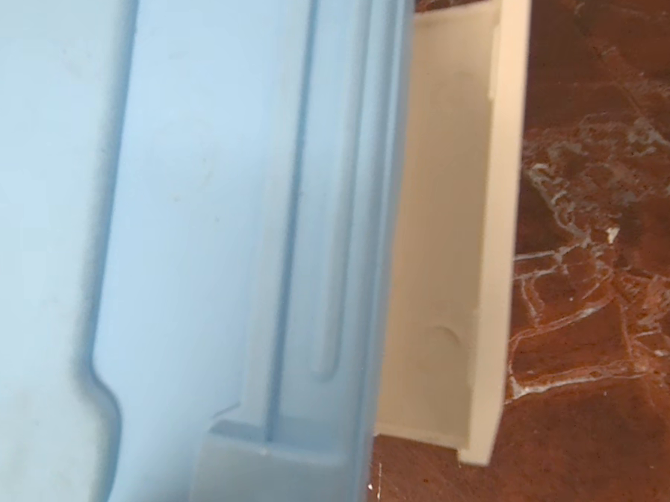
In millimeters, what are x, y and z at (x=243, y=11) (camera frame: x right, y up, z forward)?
(-20, 46, 106)

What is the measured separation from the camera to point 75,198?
0.347 ft

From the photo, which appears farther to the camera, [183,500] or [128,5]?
[128,5]

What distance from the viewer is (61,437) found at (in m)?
0.095

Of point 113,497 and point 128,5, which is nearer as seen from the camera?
point 113,497

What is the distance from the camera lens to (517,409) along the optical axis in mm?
247

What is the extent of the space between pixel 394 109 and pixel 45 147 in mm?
79

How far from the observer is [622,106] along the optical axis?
266mm

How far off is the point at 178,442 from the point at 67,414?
1.05 inches

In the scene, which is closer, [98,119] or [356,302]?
[356,302]

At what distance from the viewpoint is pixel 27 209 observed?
10.7 cm

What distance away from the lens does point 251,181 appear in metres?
0.098

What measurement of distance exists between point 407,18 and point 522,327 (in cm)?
18.5

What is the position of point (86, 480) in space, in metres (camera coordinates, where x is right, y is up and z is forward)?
(-0.051, -0.044, 0.092)

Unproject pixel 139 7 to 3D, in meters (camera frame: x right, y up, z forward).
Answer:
(-0.045, 0.052, 0.113)

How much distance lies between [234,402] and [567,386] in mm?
197

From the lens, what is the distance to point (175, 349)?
0.095 meters

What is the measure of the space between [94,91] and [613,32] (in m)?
0.246

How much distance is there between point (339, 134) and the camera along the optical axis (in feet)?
0.310

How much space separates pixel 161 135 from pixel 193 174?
1.2 cm

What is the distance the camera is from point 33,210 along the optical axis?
10.7 cm
